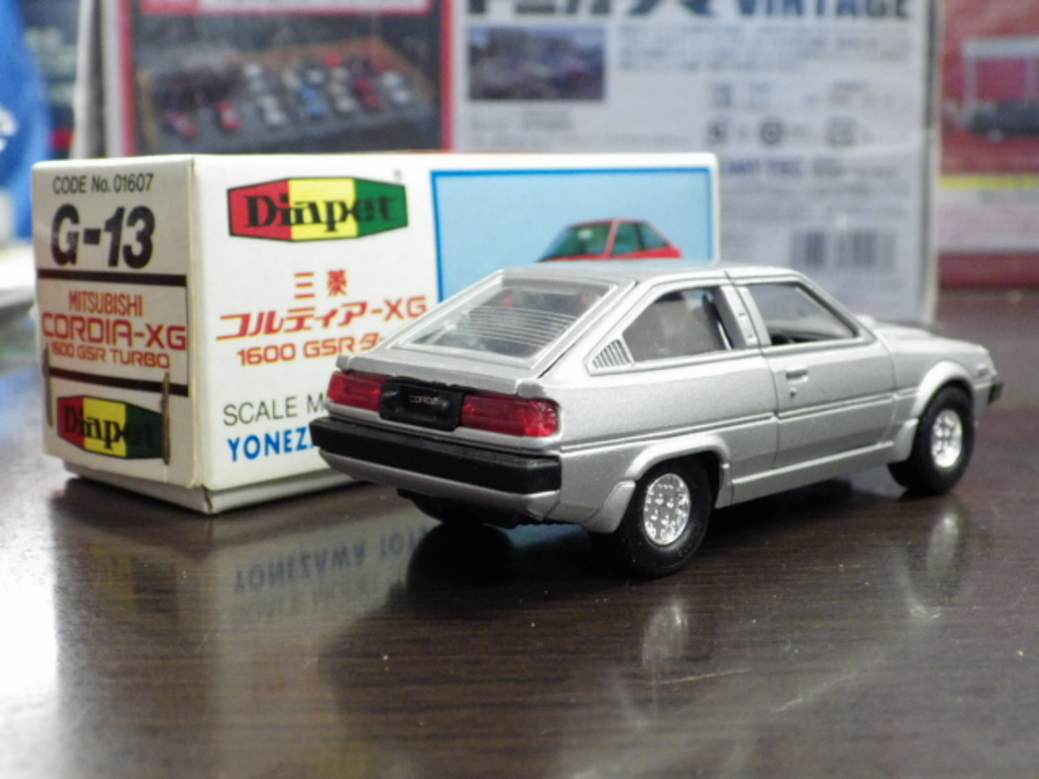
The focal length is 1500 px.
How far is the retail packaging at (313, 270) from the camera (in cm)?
26.4
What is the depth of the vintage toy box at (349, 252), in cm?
26.4
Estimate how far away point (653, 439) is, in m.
0.19
